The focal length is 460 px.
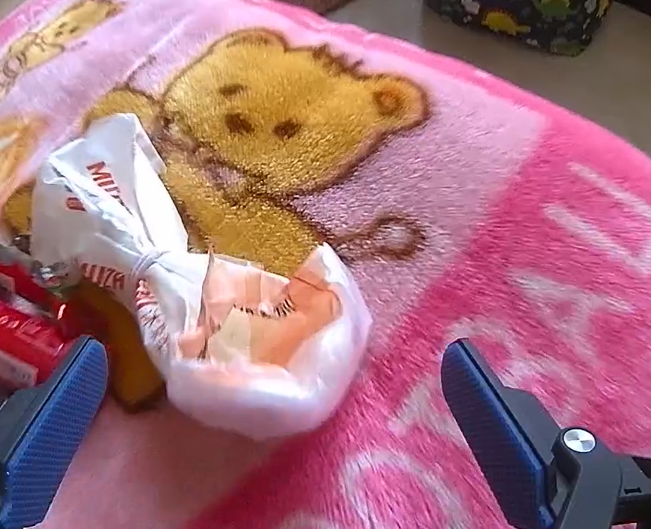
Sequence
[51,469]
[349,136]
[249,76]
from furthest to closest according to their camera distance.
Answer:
1. [249,76]
2. [349,136]
3. [51,469]

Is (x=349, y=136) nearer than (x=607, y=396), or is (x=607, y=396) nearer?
(x=607, y=396)

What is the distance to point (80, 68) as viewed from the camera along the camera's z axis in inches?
12.77

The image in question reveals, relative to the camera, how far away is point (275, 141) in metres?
0.217

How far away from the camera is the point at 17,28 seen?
49.3 centimetres

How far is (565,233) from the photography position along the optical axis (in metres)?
0.163

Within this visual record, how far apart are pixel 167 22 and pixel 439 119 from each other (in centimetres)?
24.7

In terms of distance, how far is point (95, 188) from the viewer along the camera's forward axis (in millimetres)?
175

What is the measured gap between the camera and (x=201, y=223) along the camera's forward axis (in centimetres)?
20.8

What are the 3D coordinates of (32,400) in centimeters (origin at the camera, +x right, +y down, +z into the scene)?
(-6.1, 3.1, 8.0)

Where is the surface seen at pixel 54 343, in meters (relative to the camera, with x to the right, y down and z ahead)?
(-0.107, 0.034, 0.160)

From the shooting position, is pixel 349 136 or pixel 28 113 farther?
pixel 28 113

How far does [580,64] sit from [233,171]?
1.029m

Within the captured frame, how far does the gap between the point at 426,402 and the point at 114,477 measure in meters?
0.121

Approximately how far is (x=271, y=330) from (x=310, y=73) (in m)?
0.167

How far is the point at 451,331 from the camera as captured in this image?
15.9 cm

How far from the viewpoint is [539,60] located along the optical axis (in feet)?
3.024
